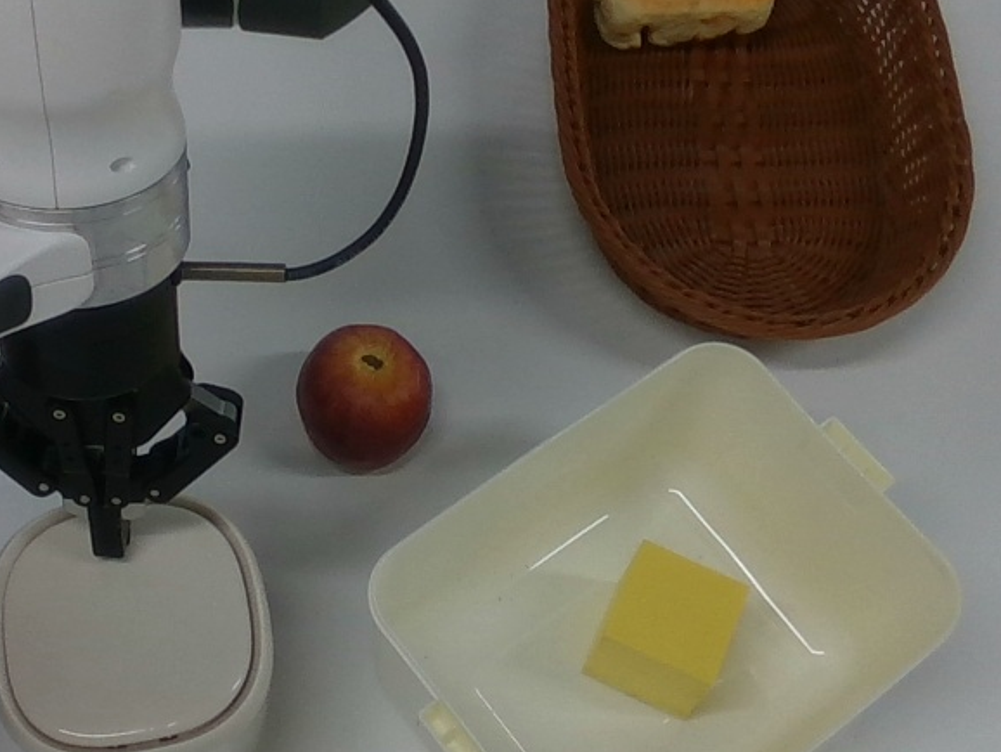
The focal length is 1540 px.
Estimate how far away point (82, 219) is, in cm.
53.9
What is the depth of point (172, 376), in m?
0.64
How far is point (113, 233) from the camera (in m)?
0.55
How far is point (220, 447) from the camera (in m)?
0.66
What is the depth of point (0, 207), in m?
0.54
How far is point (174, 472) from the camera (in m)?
0.68
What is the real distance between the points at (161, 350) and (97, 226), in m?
0.09
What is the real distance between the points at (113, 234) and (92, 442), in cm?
14.3
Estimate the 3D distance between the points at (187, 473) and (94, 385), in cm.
8.5
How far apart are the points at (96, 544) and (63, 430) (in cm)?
8.6
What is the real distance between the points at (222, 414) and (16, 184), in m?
0.17
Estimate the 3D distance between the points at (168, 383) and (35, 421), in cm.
6.4
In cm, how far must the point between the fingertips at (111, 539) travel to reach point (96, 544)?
1.6
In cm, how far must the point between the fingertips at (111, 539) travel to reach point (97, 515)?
3.3
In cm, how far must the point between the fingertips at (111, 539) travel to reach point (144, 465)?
5.6
